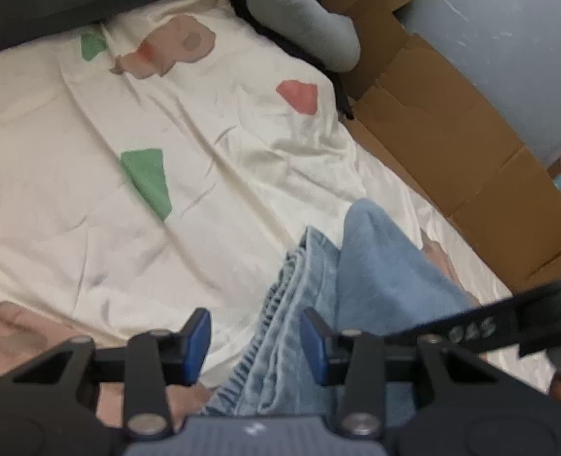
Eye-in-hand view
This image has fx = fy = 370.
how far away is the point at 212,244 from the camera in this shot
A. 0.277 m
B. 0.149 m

A

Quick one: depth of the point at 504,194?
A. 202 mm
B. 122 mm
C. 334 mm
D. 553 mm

D

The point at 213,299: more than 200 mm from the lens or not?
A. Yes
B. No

A

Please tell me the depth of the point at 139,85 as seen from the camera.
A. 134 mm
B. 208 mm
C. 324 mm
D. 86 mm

C

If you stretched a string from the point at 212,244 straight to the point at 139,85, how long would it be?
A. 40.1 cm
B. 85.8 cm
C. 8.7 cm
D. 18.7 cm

D

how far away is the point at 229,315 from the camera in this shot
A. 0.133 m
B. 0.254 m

B

